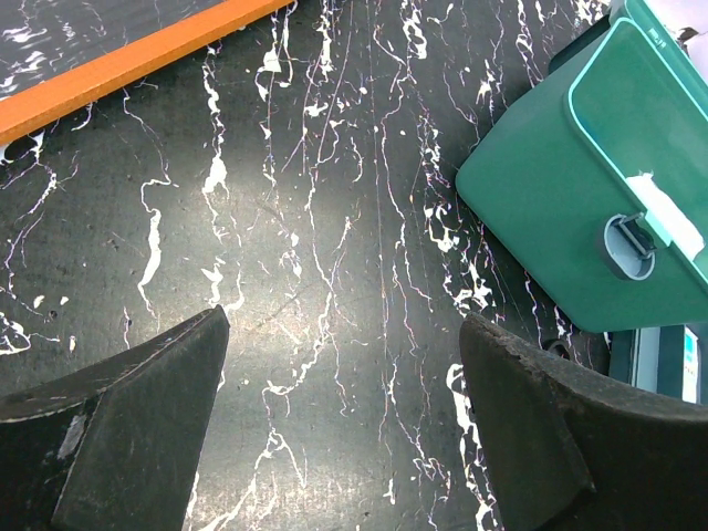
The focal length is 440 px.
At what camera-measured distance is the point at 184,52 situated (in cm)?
28.3

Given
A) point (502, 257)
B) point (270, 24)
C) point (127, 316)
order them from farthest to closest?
point (502, 257), point (270, 24), point (127, 316)

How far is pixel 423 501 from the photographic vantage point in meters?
0.299

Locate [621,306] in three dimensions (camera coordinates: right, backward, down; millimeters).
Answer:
(226, -352, 31)

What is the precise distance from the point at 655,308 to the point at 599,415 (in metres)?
0.333

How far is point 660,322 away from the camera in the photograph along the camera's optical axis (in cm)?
34.1

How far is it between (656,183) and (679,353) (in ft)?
0.597

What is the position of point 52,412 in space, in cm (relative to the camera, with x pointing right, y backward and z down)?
(-4.5, -6.5, 2.2)

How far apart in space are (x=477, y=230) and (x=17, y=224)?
0.333 metres

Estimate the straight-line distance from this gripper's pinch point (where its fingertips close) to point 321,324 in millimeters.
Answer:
152

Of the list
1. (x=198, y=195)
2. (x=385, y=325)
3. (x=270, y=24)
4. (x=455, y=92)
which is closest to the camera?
(x=198, y=195)

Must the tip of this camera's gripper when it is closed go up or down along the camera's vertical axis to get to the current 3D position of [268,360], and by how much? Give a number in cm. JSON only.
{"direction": "down", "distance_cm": 3.9}

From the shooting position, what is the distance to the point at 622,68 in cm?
36.9

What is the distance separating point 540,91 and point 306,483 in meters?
0.331

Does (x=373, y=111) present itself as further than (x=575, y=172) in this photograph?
Yes

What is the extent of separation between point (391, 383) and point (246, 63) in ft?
0.851

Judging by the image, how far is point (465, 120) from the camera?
1.356ft

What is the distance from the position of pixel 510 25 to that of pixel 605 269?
31.6cm

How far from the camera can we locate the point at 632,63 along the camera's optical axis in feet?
1.192

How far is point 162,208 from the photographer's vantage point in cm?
27.1

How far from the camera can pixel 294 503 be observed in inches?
10.33

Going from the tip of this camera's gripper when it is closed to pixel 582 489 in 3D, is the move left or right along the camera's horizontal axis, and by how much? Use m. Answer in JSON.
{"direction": "right", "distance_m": 0.041}

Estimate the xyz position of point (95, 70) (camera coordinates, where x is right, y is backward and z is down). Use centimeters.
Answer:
(-14.7, -25.1, -11.6)

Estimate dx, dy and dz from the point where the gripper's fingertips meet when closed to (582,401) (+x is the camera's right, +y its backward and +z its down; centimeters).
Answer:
(4.3, 7.5, 0.4)

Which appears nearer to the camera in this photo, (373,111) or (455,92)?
(373,111)

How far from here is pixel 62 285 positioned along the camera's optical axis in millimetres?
238
